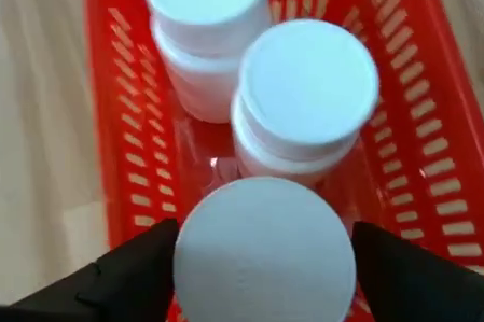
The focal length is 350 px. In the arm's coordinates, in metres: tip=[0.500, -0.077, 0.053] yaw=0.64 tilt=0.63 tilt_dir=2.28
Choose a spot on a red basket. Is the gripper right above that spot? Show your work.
Red basket: at (417, 182)
Going straight down, the gripper lands at: (271, 239)
Offset right in the image ≈ 0.055 m
Offset up in the image ≈ 0.022 m
Image right, in the arm's axes = (cos(yaw), sin(yaw)) = (cos(0.64), sin(0.64)) = (0.802, 0.597)
Image up, in the arm's axes = (-sin(yaw), cos(yaw)) = (-0.597, 0.802)
Move = offset right * image right + offset up * image up = 0.055 * (0.802, 0.597) + 0.022 * (-0.597, 0.802) = (0.031, 0.050) m
Target = tip + move = (0.500, -0.077) + (0.031, 0.050) = (0.531, -0.027) m
Length of the move = sqrt(0.031^2 + 0.050^2) = 0.059 m
Lined up (within 0.02 m)? 0.059 >= 0.02, so no
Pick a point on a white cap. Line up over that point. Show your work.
White cap: at (266, 278)
Going straight down, the gripper lands at: (271, 239)
Offset right in the image ≈ -0.003 m
Offset up in the image ≈ -0.012 m
Image right, in the arm's axes = (cos(yaw), sin(yaw)) = (cos(0.64), sin(0.64)) = (0.802, 0.597)
Image up, in the arm's axes = (-sin(yaw), cos(yaw)) = (-0.597, 0.802)
Move = offset right * image right + offset up * image up = -0.003 * (0.802, 0.597) + (-0.012) * (-0.597, 0.802) = (0.005, -0.011) m
Target = tip + move = (0.500, -0.077) + (0.005, -0.011) = (0.505, -0.088) m
Length of the move = sqrt(0.005^2 + (-0.011)^2) = 0.012 m
Lined up before moving (within 0.02 m)? 0.012 < 0.02, so yes
